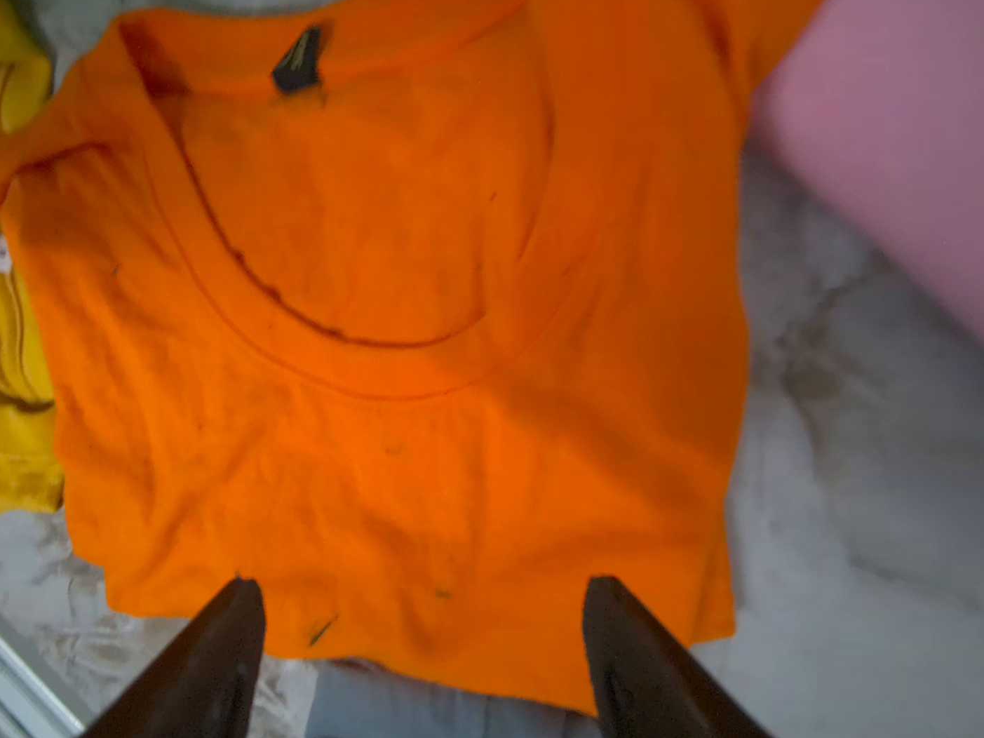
Shift needed to aim at the orange t-shirt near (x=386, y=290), excluding any forward motion? left 1.4 centimeters, up 3.2 centimeters
From the fingertips, how far forward (along the gripper axis) is the orange t-shirt? 7.6 centimeters
